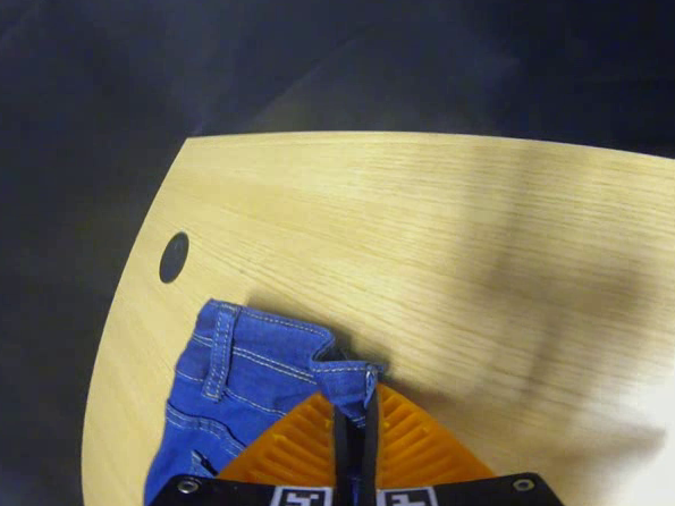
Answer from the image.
Prompt: How far from the camera would you say pixel (84, 184) is?
[a] 447 millimeters [b] 307 millimeters [c] 649 millimeters
Response: [b]

Prompt: What's the camera depth reading for pixel (309, 426)?
[a] 330 millimeters [b] 579 millimeters [c] 107 millimeters [d] 188 millimeters
Response: [c]

Prompt: What's the depth to pixel (467, 486)?
[a] 44 millimeters [b] 64 millimeters
Response: [b]

